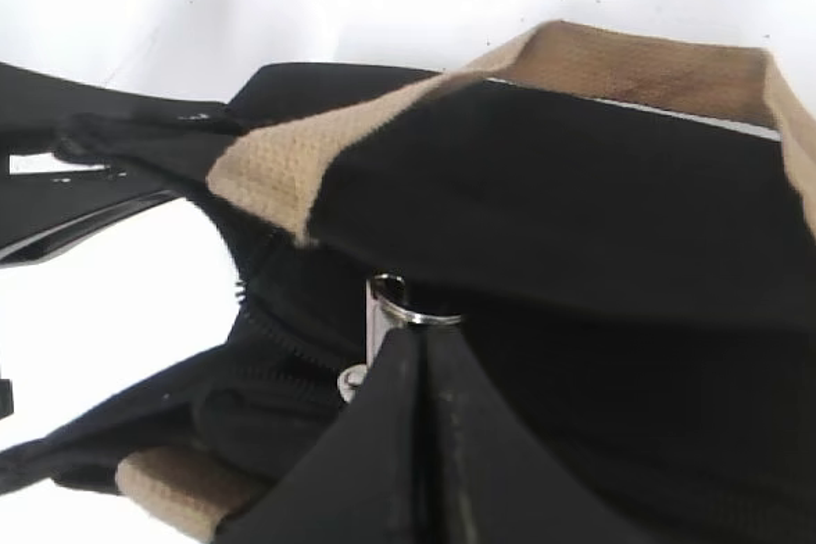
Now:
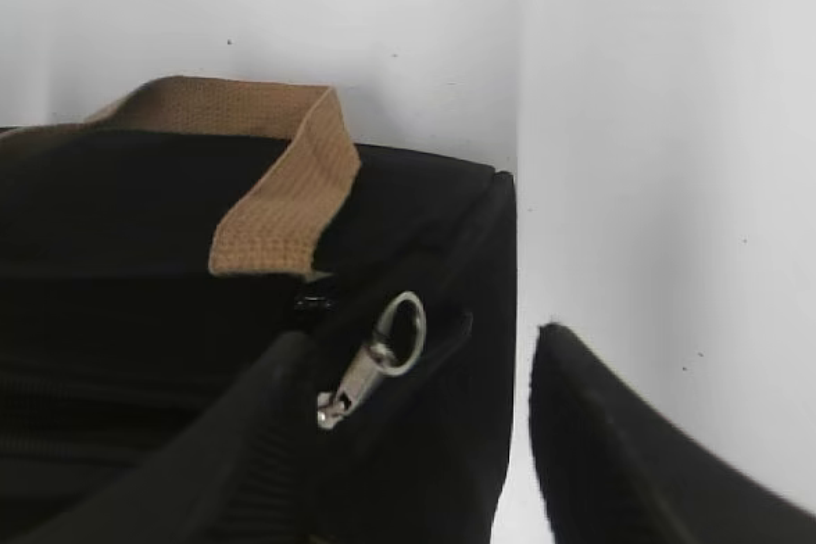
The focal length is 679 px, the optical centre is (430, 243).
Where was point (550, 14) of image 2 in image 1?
out of view
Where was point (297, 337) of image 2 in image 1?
on the gripper
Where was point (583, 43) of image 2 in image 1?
out of view
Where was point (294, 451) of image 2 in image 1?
on the gripper
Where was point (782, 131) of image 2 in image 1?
out of view
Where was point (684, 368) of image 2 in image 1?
out of view
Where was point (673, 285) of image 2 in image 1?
out of view
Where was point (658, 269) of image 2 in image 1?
out of view
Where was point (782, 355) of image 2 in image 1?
out of view
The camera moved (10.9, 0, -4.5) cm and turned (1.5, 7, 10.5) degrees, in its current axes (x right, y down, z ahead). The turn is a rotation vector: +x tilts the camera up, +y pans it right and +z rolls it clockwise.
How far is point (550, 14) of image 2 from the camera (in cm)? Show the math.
Match in image 1: out of view, so can't triangulate
Depth ≈ 31.7 cm
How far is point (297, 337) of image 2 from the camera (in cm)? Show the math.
Match in image 1: it moves with the camera, so can't triangulate
Depth ≈ 11.2 cm
